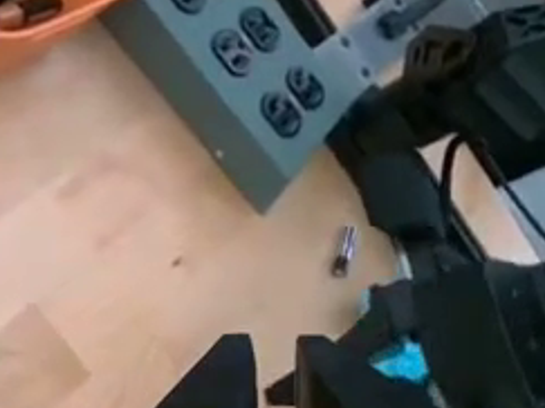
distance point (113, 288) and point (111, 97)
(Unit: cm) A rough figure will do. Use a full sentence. Taking depth into account, point (113, 288) and point (111, 97) are 12 centimetres apart.
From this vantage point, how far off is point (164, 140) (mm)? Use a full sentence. From the lens, point (164, 140) is about 471 millimetres away.
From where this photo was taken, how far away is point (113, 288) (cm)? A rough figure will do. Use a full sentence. Point (113, 288) is at a depth of 40 centimetres.
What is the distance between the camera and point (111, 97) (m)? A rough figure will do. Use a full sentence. Point (111, 97) sits 0.45 metres from the camera.
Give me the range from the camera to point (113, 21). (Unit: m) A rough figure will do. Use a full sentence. Point (113, 21) lies at roughly 0.46 metres from the camera.
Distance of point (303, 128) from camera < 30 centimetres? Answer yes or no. no
